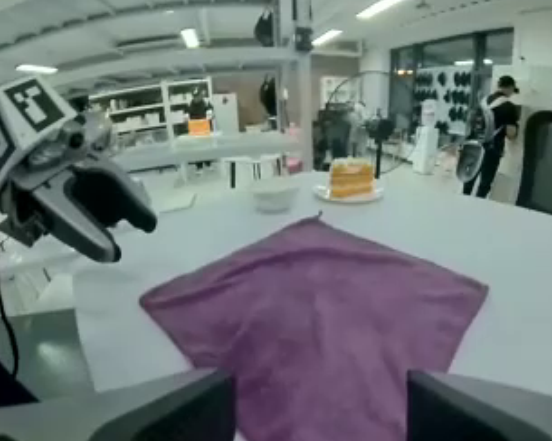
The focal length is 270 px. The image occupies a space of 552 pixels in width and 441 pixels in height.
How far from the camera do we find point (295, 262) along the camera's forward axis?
338 millimetres

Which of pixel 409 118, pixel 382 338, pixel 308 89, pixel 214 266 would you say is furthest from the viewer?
pixel 409 118

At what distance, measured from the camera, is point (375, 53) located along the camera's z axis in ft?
14.974

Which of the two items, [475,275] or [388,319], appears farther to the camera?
[475,275]

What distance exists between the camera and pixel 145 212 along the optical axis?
0.284 m

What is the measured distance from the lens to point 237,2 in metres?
1.481

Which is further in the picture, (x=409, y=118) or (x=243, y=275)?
(x=409, y=118)

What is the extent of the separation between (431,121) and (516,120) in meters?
2.164

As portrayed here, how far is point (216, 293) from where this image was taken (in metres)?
0.297

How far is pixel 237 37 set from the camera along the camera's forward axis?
451.0cm

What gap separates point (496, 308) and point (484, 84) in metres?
5.050

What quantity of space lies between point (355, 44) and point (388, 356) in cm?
567.1

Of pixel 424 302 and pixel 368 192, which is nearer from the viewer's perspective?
pixel 424 302

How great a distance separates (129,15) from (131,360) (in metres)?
2.046

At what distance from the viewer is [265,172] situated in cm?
322.0

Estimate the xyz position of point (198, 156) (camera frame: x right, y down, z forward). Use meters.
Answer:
(-0.360, -0.294, 1.240)

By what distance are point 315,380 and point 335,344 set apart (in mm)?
39

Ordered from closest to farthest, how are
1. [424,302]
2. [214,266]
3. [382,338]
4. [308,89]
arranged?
[382,338] < [424,302] < [214,266] < [308,89]

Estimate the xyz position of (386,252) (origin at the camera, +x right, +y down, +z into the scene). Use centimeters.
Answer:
(14.5, 4.2, 33.8)

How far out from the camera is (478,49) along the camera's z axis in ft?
10.653

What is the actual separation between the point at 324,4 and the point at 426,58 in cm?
218.7

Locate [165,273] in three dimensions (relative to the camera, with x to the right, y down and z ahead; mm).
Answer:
(-145, 68, 347)

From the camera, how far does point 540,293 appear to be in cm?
21.7
